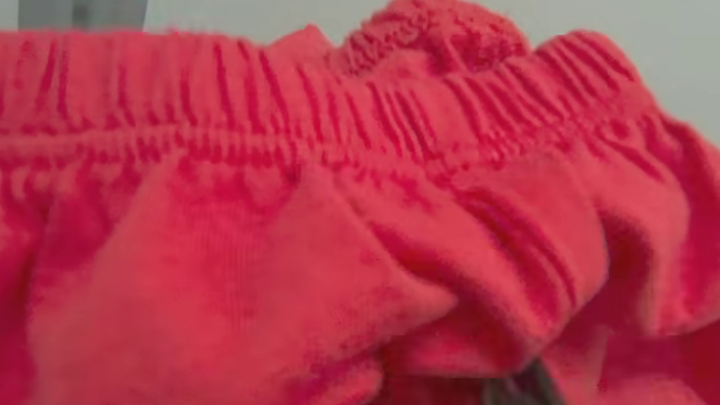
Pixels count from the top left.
depth reading for pixel x=646, y=7	73.1 cm.
viewer distance to pixel x=669, y=8	75.3 cm.
sensor-to-pixel x=303, y=0 distance	55.0 cm.
pixel x=663, y=39 z distance from camera	78.3 cm.
pixel x=646, y=7 → pixel x=669, y=8 length	4.3 cm.
